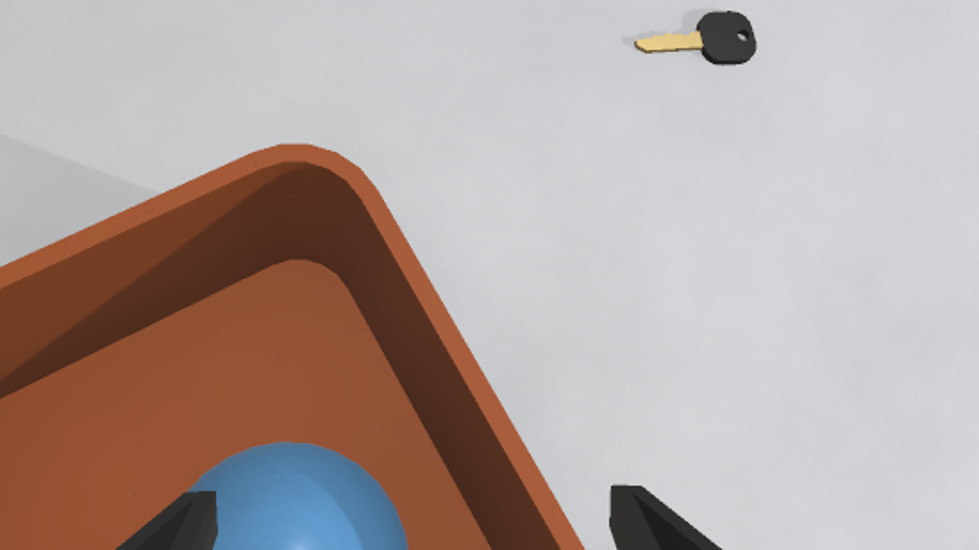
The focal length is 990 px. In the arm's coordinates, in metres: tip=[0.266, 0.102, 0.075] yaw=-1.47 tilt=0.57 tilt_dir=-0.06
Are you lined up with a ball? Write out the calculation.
Ball: pixel (301, 543)
Spot straight below the gripper: (369, 535)
Gap right in the picture ≈ -0.014 m
Gap up in the picture ≈ -0.002 m
Picture right, in the arm's axes = (cos(yaw), sin(yaw)) = (cos(-1.47), sin(-1.47)) = (0.101, -0.995)
Picture up, in the arm's axes = (-sin(yaw), cos(yaw)) = (0.995, 0.101)
Move = gap right · picture right + gap up · picture up = -0.014 · (0.101, -0.995) + (-0.002) · (0.995, 0.101) = (-0.003, 0.014) m
Goal = tip + move = (0.266, 0.102) + (-0.003, 0.014) = (0.263, 0.116) m
Length of the move = √((-0.003)² + 0.014²) = 0.014 m
Lined up (within 0.02 m)? 0.014 < 0.02, so yes
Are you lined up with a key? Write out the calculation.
Key: pixel (710, 40)
Spot straight below the gripper: (369, 535)
Gap right in the picture ≈ 0.112 m
Gap up in the picture ≈ 0.153 m
Picture right, in the arm's axes = (cos(yaw), sin(yaw)) = (cos(-1.47), sin(-1.47)) = (0.101, -0.995)
Picture up, in the arm's axes = (-sin(yaw), cos(yaw)) = (0.995, 0.101)
Move = gap right · picture right + gap up · picture up = 0.112 · (0.101, -0.995) + 0.153 · (0.995, 0.101) = (0.164, -0.096) m
Goal = tip + move = (0.266, 0.102) + (0.164, -0.096) = (0.430, 0.006) m
Length of the move = √(0.164² + (-0.096)²) = 0.190 m
Lined up (within 0.02 m)? 0.190 ≥ 0.02, so no
